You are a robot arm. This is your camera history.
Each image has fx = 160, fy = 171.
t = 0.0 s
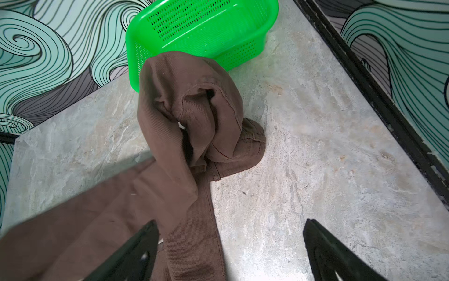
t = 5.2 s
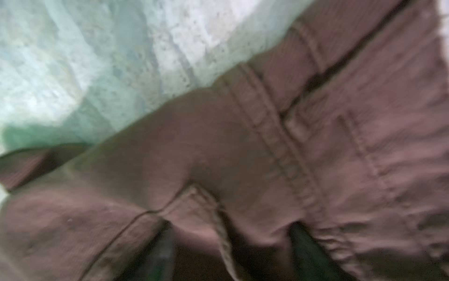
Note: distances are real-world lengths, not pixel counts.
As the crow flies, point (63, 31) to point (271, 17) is 4 inches.
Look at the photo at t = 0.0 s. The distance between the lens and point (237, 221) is 13 inches.
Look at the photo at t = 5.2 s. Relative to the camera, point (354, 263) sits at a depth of 3 inches.
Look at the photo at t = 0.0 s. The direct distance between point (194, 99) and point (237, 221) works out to 10 inches.
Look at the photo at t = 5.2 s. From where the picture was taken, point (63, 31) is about 3 inches away.
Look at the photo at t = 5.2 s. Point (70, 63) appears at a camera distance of 3 inches.
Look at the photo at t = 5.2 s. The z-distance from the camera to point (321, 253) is 3 inches.
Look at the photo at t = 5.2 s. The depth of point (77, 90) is 3 inches.
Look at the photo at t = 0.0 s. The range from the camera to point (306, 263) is 11 inches.
